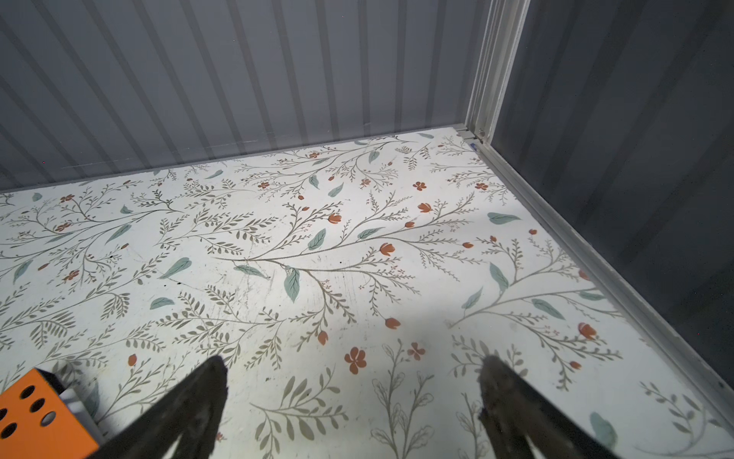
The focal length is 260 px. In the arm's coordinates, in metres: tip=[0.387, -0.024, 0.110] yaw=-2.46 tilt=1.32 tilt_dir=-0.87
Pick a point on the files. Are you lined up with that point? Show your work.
Files: pixel (80, 409)
Spot straight below the gripper: (363, 439)
Offset right in the picture ~ -0.199 m
Offset up in the picture ~ 0.020 m
Picture right, in the arm's axes = (cos(yaw), sin(yaw)) = (cos(-2.46), sin(-2.46)) = (-0.777, -0.630)
Picture up, in the arm's axes = (-sin(yaw), cos(yaw)) = (0.630, -0.777)
Move = offset right * picture right + offset up * picture up = -0.199 * (-0.777, -0.630) + 0.020 * (0.630, -0.777) = (0.167, 0.110) m
New position = tip + move = (0.387, -0.024) + (0.167, 0.110) = (0.554, 0.086) m
Distance to move = sqrt(0.167**2 + 0.110**2) = 0.200 m
Lined up (within 0.02 m)? 0.200 >= 0.02, so no
